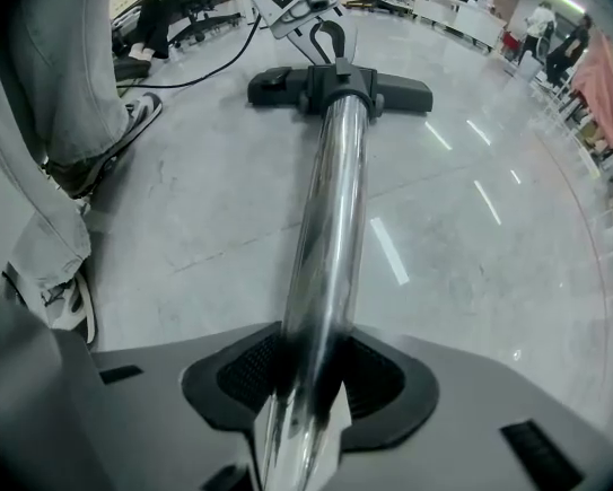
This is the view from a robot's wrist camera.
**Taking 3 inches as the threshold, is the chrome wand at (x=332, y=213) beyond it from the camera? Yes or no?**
yes

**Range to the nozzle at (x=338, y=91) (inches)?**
around 5.0 inches

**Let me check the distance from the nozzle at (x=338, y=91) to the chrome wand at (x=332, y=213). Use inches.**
around 5.1 inches

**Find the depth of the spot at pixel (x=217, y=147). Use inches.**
around 7.1 inches

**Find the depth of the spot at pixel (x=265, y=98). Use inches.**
around 7.3 inches

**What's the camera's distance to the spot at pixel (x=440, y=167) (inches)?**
around 5.8 inches

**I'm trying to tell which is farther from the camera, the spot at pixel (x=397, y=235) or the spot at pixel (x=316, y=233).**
the spot at pixel (x=397, y=235)

